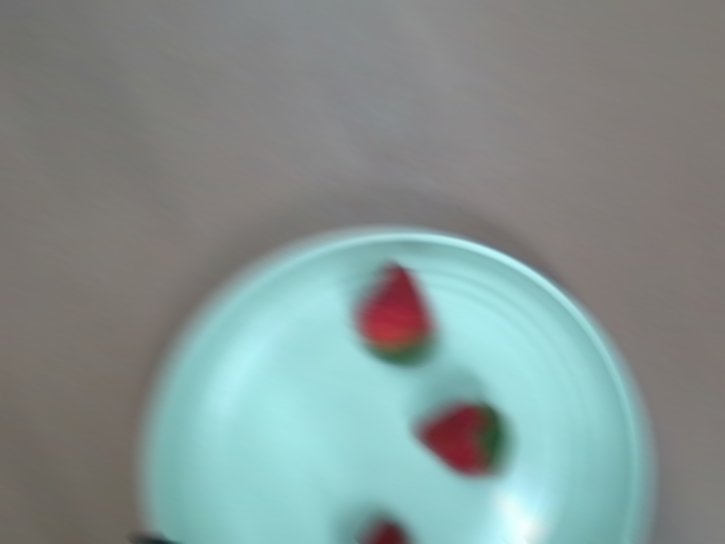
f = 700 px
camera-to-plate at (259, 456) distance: 303 millimeters
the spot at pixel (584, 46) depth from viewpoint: 292 millimeters
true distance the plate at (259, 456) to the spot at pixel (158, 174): 128 millimeters
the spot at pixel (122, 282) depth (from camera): 313 millimeters
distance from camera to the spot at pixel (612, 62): 292 millimeters
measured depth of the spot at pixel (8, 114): 315 millimeters
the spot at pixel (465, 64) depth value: 297 millimeters
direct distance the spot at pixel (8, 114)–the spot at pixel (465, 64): 195 millimeters
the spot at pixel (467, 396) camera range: 294 millimeters
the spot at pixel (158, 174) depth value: 310 millimeters
